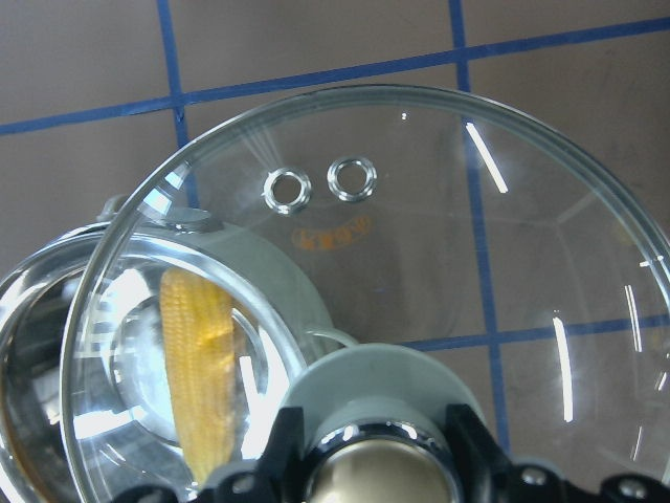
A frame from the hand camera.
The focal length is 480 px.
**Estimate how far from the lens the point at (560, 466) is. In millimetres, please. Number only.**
364

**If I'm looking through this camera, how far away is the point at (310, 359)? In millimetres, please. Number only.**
288

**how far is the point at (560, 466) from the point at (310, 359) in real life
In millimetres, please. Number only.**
222

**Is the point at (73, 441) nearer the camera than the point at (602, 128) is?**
yes

